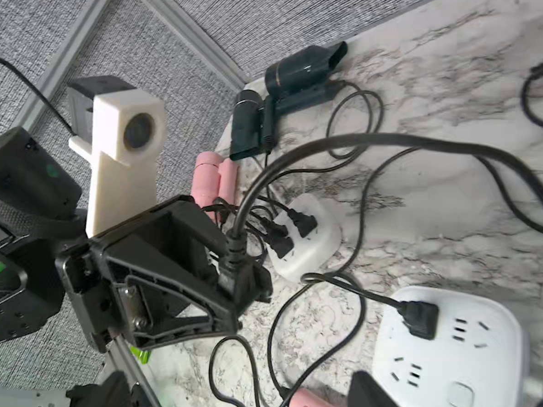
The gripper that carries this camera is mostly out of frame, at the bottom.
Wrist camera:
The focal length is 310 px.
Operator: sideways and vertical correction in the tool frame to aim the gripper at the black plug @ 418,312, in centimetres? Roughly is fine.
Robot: right 14 cm; down 9 cm
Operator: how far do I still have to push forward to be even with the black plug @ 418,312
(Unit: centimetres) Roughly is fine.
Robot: 13 cm
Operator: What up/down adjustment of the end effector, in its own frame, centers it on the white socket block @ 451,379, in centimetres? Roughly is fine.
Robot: down 12 cm
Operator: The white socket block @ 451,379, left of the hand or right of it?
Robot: right
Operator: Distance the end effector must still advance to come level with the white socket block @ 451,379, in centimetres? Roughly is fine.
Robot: 9 cm
